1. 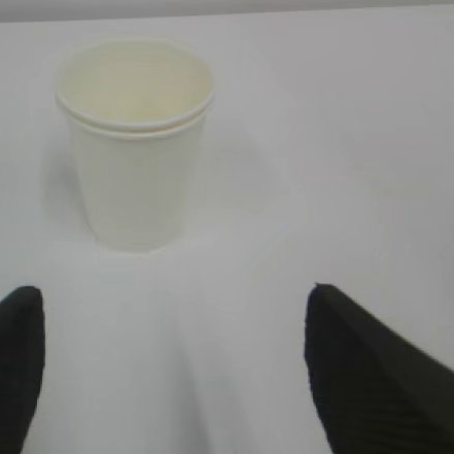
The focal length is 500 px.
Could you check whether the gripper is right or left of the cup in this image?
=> right
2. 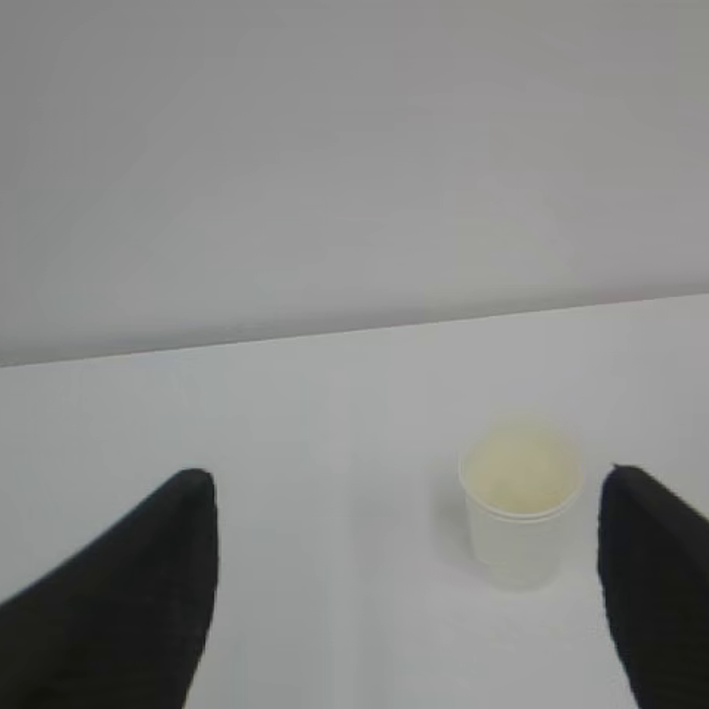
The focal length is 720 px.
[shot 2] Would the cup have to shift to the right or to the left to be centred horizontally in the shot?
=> left
